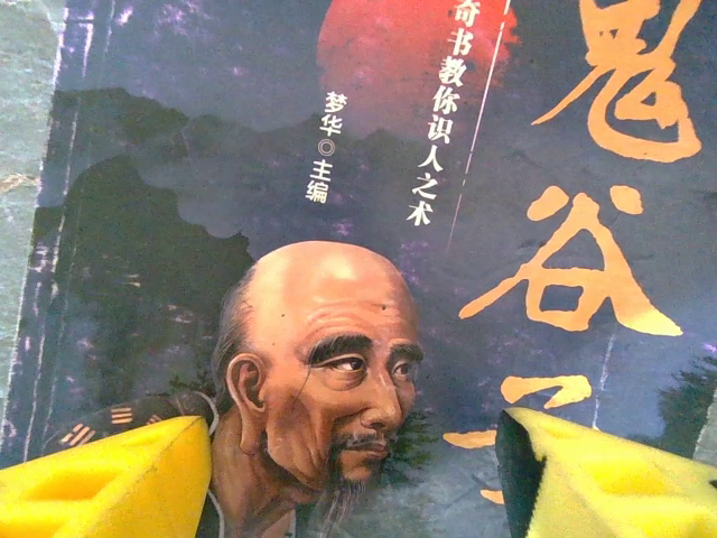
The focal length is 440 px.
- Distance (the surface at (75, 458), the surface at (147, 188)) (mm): 48
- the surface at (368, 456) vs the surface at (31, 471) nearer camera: surface at (31, 471)
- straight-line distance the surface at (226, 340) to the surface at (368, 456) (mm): 40
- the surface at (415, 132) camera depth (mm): 87
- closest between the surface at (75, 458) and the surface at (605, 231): surface at (75, 458)
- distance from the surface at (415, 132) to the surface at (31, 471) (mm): 88
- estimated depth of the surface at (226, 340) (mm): 89
